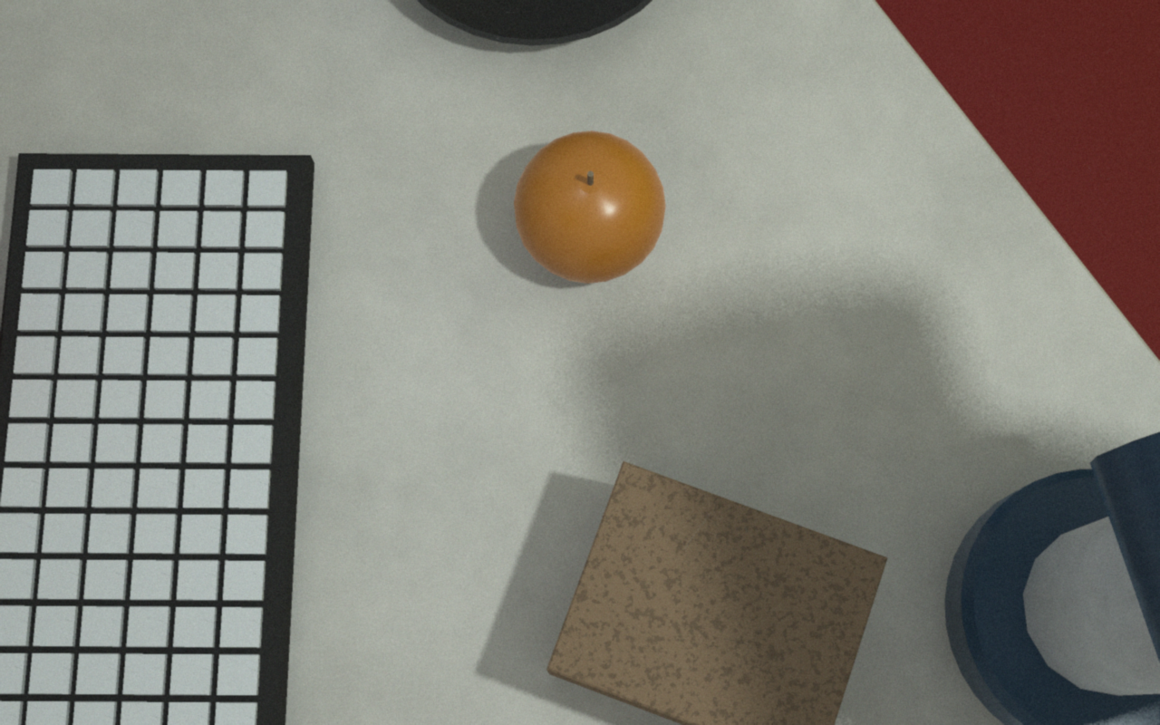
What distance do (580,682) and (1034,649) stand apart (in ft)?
0.59

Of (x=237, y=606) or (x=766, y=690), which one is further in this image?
(x=237, y=606)

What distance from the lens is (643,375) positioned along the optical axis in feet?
2.11

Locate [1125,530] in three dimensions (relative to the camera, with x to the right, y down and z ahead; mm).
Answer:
(162, 50, 437)

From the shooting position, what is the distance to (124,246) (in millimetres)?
640

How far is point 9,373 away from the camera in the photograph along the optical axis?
0.63 meters

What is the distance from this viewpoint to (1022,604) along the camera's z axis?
0.58 m

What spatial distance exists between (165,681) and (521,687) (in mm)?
145

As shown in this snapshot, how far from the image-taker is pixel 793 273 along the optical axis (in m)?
0.65

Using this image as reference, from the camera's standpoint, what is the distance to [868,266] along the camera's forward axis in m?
0.66

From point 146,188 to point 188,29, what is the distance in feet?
0.28

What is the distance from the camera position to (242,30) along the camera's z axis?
681 mm

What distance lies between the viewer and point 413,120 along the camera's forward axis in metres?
0.67

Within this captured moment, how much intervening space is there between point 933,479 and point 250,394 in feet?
0.96

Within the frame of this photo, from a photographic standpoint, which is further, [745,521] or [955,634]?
[955,634]

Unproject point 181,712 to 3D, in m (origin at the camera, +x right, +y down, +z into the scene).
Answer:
(-0.160, 0.141, 0.592)

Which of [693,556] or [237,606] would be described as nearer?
[693,556]
